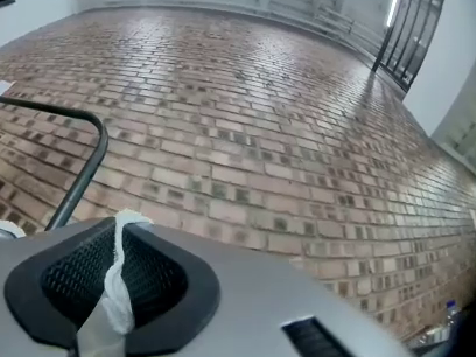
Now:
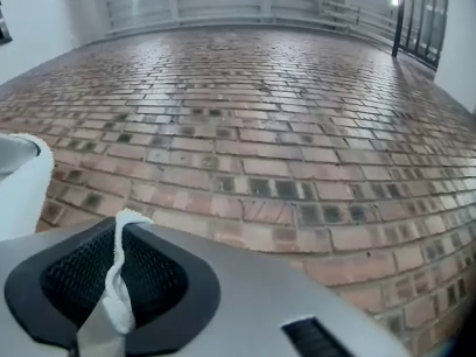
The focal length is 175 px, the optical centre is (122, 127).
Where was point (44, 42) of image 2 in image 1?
[46, 6]
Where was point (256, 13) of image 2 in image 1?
[253, 5]
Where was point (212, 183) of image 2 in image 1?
[196, 130]
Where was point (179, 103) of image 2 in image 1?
[177, 79]
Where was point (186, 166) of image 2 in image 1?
[181, 119]
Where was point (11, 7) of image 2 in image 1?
out of view
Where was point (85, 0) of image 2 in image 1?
out of view
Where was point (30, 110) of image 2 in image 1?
[51, 72]
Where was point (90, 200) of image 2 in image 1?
[122, 135]
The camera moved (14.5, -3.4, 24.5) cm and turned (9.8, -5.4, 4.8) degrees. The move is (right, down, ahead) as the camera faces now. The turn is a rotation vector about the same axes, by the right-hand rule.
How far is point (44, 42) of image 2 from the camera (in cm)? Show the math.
Same point in image 1: (46, 6)
Lens distortion: too large to triangulate
Depth ~ 287.6 cm
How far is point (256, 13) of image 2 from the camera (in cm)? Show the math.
Same point in image 1: (253, 5)
Lens distortion: too large to triangulate
Depth ~ 271.6 cm
